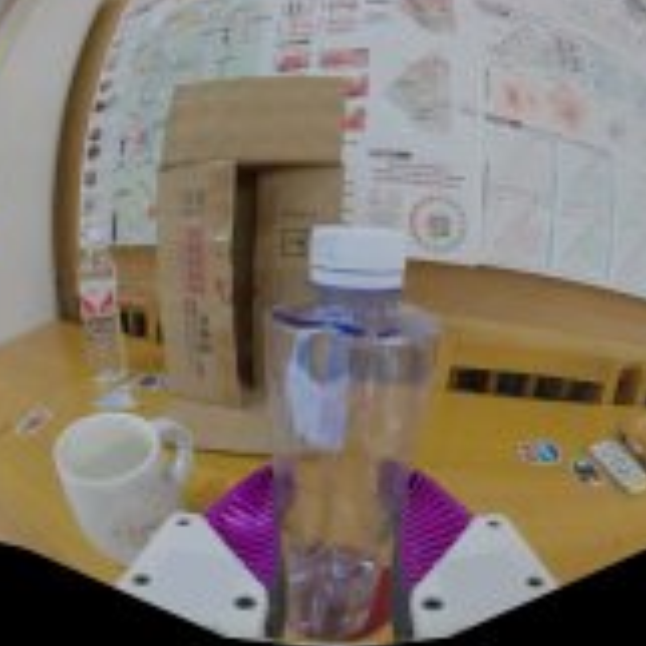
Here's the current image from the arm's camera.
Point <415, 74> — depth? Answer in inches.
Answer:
17.1in or so.
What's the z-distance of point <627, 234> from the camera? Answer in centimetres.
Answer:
Estimated at 40.2cm.
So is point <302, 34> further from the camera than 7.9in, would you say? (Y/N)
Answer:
Y.
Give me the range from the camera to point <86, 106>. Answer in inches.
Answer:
Depth: 23.0in.
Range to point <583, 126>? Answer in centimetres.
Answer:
It's roughly 37.8cm from the lens.
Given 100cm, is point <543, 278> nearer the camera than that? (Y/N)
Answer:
Y.
